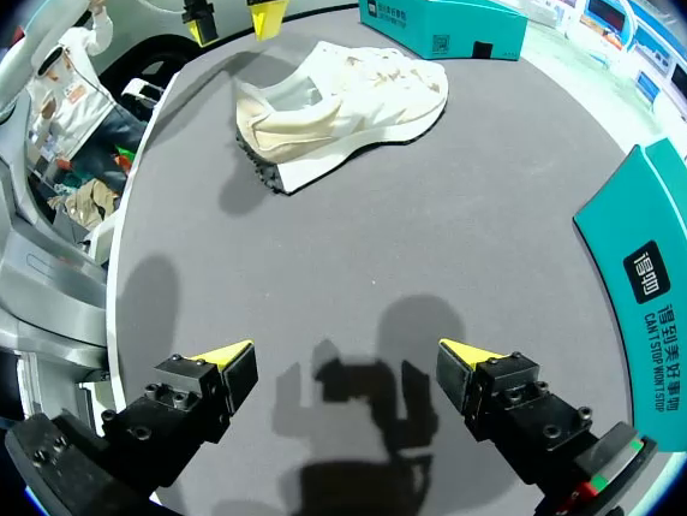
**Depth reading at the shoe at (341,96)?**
approx. 20.9cm

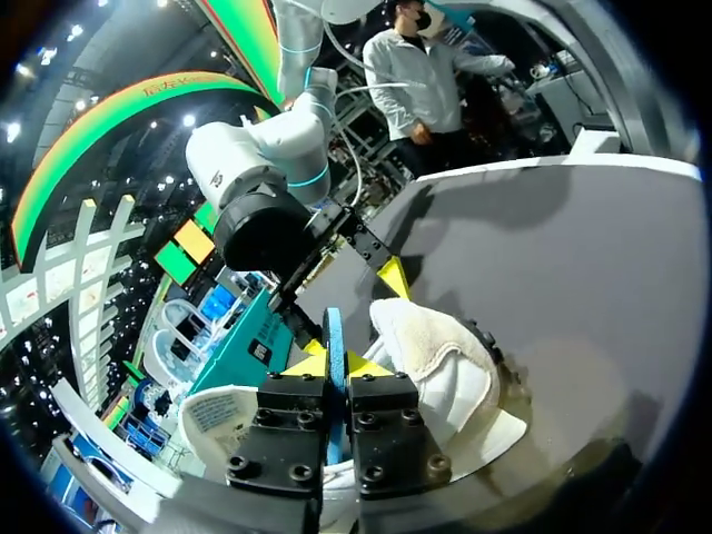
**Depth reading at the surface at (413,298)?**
approx. 31.2cm

